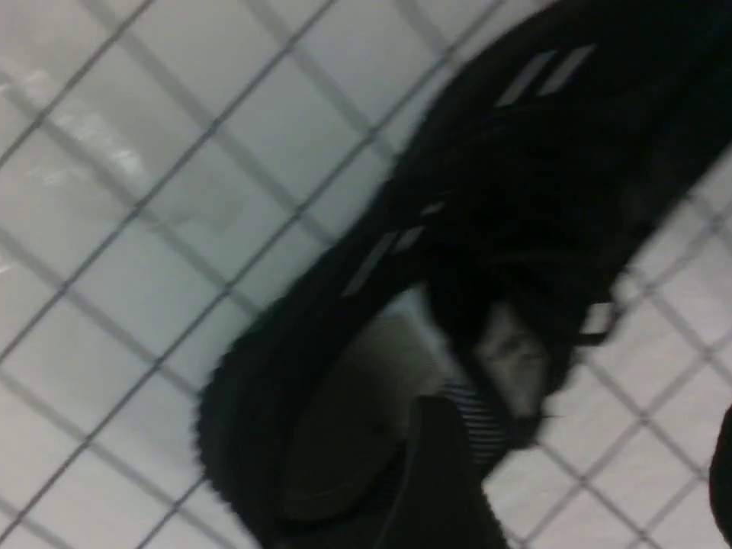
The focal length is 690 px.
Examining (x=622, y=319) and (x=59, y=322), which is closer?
(x=59, y=322)

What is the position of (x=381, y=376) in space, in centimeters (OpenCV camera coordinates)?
(0.6, 4.1, 27.5)

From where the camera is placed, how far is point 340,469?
273 mm

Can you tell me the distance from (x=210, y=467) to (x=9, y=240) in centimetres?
12.0

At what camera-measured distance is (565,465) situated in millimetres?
335

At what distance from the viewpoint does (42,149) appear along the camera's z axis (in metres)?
0.26

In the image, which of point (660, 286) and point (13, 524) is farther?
point (660, 286)

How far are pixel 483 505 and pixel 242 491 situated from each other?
19.0 cm

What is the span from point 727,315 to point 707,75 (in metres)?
0.13

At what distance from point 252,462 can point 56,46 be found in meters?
0.17

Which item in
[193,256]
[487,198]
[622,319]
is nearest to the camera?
[487,198]

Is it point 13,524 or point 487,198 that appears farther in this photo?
point 13,524

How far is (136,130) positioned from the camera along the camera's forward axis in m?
0.27

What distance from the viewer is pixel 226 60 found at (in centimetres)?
26.6

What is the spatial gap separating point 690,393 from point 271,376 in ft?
0.69

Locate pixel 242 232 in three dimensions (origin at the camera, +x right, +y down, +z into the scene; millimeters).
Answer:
(-51, -17, 281)

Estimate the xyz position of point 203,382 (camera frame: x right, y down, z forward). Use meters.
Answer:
(-0.069, 0.046, 0.289)

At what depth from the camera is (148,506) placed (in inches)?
11.48

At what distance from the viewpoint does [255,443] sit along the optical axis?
25.0cm

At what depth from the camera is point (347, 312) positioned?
241mm

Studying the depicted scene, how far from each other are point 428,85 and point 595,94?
0.07m

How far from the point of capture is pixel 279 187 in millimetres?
281

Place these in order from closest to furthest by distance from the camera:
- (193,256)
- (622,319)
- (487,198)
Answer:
1. (487,198)
2. (193,256)
3. (622,319)
